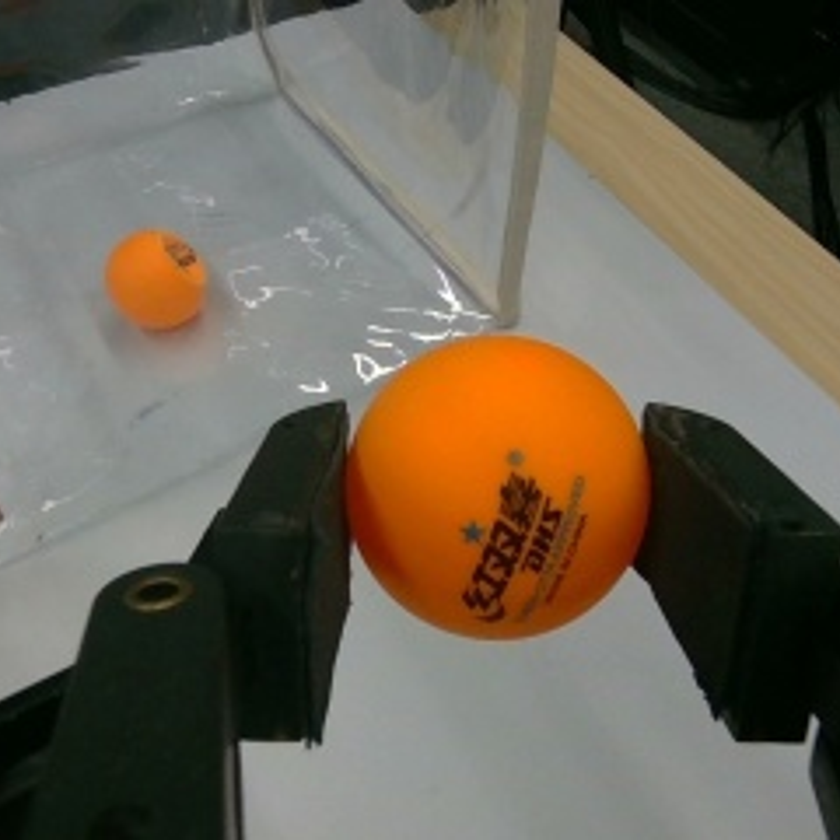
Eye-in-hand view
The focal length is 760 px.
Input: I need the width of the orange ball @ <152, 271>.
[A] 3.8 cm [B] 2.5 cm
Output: A
